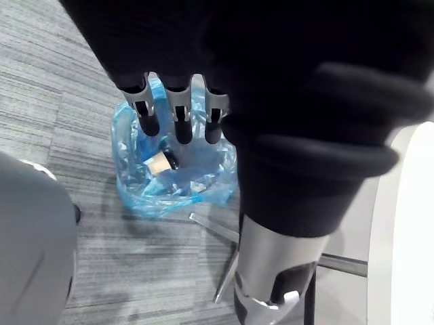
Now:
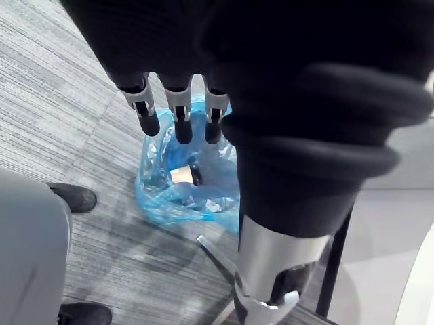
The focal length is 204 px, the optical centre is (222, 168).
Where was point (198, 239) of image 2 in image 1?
[190, 217]
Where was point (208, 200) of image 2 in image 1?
[191, 182]
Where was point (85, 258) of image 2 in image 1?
[89, 268]
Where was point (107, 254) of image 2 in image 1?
[109, 258]
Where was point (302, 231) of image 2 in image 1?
on the gripper
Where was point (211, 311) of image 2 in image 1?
[218, 274]
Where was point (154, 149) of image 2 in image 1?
[124, 147]
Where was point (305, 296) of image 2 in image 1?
hidden
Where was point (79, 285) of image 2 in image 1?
[91, 293]
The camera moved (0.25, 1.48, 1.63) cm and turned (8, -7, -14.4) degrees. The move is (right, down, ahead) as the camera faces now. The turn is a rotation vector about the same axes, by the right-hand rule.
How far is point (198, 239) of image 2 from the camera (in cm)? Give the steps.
Same point in image 1: (190, 217)
Lens distortion: small
Corrected for the turn = (190, 217) rotated by (-8, 7, 14.4) degrees = (199, 240)
Parallax in x = 199 - 198 = 1 px, too small to triangulate
Depth ~ 64.4 cm
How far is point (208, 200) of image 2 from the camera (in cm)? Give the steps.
Same point in image 1: (191, 182)
Lens distortion: small
Corrected for the turn = (191, 182) rotated by (-8, 7, 14.4) degrees = (210, 205)
Parallax in y = 205 - 200 = 5 px, too small to triangulate
Depth ~ 38.9 cm
